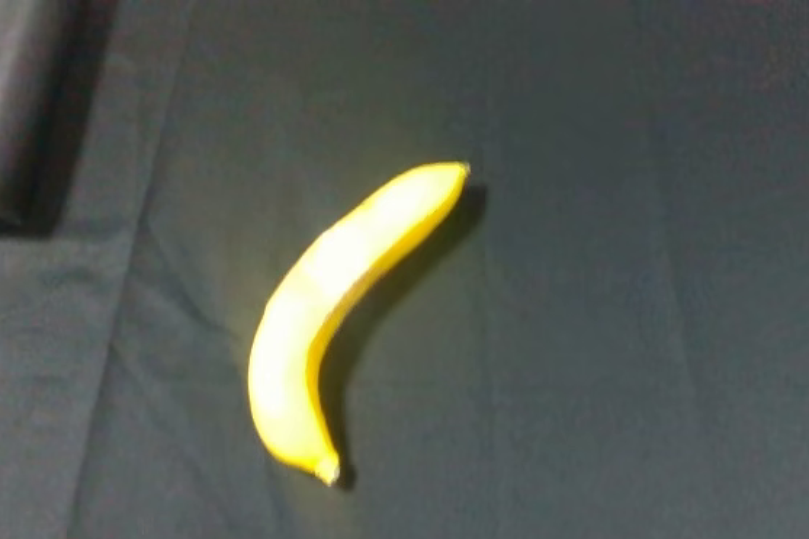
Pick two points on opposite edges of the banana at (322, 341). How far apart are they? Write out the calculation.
Real size ≈ 15.8 cm
Edges: (274, 455), (393, 179)
Apparent size = √((393 - 274)² + (455 - 179)²) = 301 px
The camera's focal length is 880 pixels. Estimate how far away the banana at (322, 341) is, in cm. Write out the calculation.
Distance from the camera = focal length · real size / apparent size = 880 · 15.8 / 301 = 46.2 cm
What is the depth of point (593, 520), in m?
0.421
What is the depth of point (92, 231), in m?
0.496
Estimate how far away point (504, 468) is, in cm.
43.4
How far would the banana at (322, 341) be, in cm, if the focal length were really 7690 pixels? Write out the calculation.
Distance from the camera = focal length · real size / apparent size = 7690 · 15.8 / 301 = 403.7 cm
